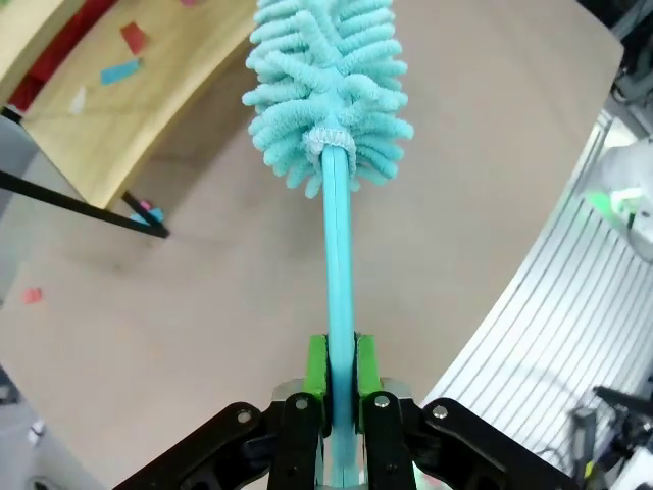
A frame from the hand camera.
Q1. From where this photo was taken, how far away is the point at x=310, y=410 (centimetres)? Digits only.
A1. 10.3

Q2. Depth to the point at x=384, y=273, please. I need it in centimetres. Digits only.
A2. 45.4

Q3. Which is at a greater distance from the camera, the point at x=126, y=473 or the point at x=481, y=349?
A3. point at x=481, y=349

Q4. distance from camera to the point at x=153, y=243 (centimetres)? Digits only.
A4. 45.6

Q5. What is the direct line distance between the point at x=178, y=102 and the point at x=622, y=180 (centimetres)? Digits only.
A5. 74.3

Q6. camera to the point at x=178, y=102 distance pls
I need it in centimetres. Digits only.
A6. 30.7

